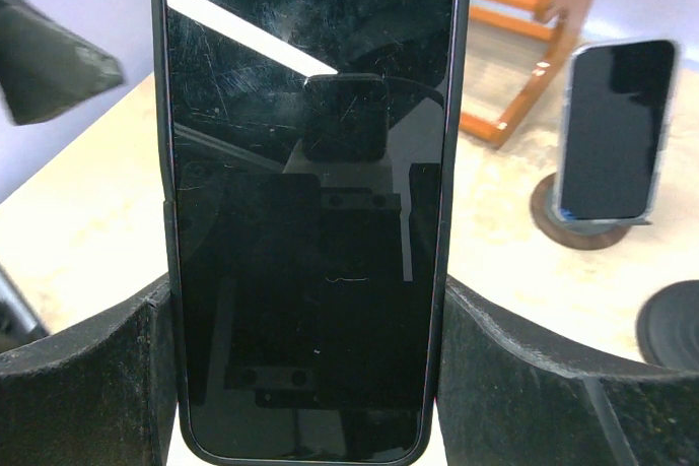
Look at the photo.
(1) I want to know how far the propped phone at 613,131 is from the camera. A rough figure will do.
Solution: It's roughly 14 in from the lens.
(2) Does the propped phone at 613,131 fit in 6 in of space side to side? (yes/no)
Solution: Yes.
